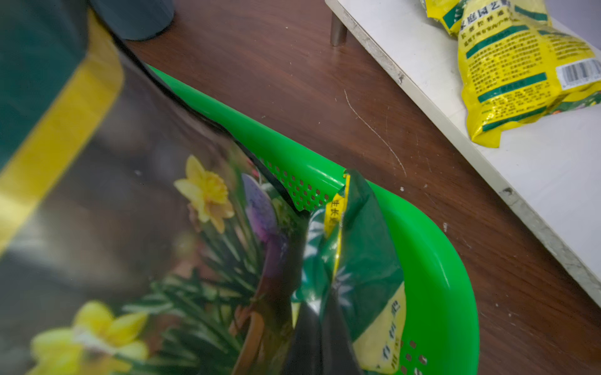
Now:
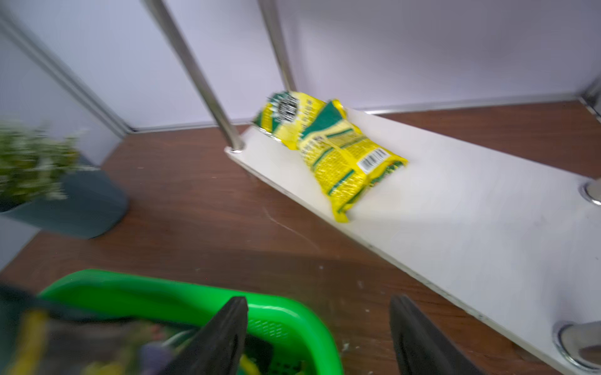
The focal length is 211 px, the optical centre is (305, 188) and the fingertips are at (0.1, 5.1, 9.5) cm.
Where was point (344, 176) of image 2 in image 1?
[526, 78]
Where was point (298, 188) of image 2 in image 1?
[421, 77]
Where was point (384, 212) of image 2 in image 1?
[555, 154]
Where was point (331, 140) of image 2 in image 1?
[523, 18]
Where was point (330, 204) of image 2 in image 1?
[465, 115]
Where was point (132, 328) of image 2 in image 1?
[229, 144]
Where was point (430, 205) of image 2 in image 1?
out of view
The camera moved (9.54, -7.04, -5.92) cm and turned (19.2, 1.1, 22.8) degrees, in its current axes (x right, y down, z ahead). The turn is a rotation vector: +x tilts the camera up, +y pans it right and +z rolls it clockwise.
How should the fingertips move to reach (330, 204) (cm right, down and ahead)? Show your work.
In image 1: (465, 115)
Lens distortion: small
Without the rotation = (465, 115) rotated by (-19.2, -1.1, -22.8) degrees = (421, 139)
Disparity in x = 421 - 330 = 91 px
Pixels from centre = 421 - 305 = 116 px
Depth = (focal length * move right - pixels from centre * move ahead) / disparity = (211 * 9.54 - 116 * (-5.92)) / 91 = (2012.94 - (-686.72)) / 91 = 2699.66 / 91 = 29.7 cm
Right of the camera: about 3.5 cm
Down from the camera: about 2.1 cm
Offset = (right, down, depth) - fingertips = (3.5, 2.1, 29.7) - (0.1, 5.1, 9.5) = (3.4, -3.0, 20.2) cm
Between the fingers? no
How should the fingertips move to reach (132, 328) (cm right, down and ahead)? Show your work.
In image 1: (229, 144)
Lens distortion: small
Without the rotation = (229, 144) rotated by (-19.2, -1.1, -22.8) degrees = (226, 248)
Disparity in x = 226 - 132 = 94 px
Pixels from centre = 226 - 305 = -79 px
Depth = (focal length * move right - pixels from centre * move ahead) / disparity = (211 * 9.54 - (-79) * (-5.92)) / 94 = (2012.94 - 467.68) / 94 = 1545.26 / 94 = 16.4 cm
Right of the camera: about -13.5 cm
Down from the camera: about 10.2 cm
Offset = (right, down, depth) - fingertips = (-13.5, 10.2, 16.4) - (0.1, 5.1, 9.5) = (-13.6, 5.1, 6.9) cm
Between the fingers? no
